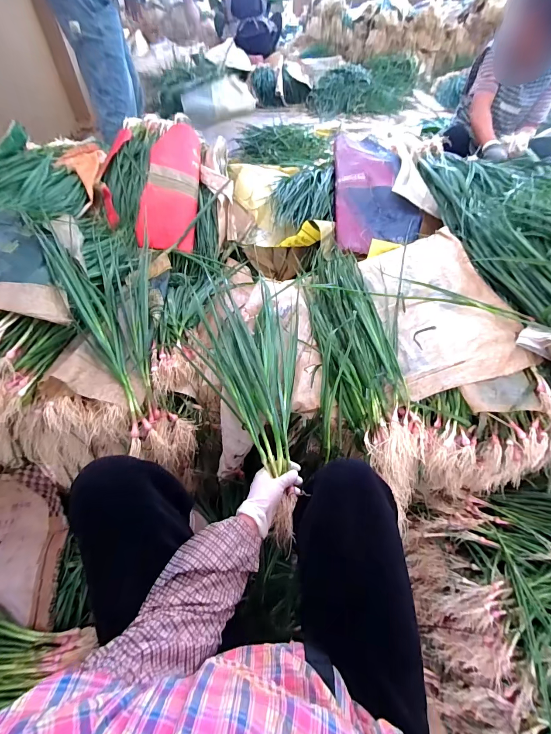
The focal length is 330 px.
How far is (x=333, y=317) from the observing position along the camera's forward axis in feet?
2.707

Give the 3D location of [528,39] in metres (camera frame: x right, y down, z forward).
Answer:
(1.019, -1.320, 1.314)

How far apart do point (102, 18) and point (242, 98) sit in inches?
38.76

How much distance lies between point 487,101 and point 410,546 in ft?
6.158

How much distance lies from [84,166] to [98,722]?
1.308 metres

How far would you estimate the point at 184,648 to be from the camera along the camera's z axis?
0.367 m

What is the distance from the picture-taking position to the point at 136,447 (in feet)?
2.076

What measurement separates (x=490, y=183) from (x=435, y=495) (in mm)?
952

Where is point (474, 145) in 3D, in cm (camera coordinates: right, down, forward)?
(92.3, -102.6, 151.2)

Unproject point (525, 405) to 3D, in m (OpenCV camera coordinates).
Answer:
(0.518, 0.079, 0.676)

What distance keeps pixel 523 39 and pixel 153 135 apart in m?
1.532

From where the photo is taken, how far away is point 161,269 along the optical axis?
3.063 feet

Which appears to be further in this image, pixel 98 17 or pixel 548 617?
pixel 98 17

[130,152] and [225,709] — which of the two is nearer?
[225,709]

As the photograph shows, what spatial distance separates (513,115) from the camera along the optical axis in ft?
5.017

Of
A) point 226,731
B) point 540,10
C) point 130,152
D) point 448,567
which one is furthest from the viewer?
point 540,10

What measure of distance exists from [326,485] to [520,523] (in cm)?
52.4

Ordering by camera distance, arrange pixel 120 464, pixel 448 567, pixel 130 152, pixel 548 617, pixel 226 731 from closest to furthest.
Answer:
pixel 226 731 < pixel 120 464 < pixel 548 617 < pixel 448 567 < pixel 130 152

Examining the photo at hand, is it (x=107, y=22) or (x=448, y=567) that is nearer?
(x=448, y=567)

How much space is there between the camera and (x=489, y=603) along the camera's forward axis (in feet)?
2.081

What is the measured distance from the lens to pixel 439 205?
3.441ft

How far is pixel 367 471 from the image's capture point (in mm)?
516

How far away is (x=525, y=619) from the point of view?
1.996 feet
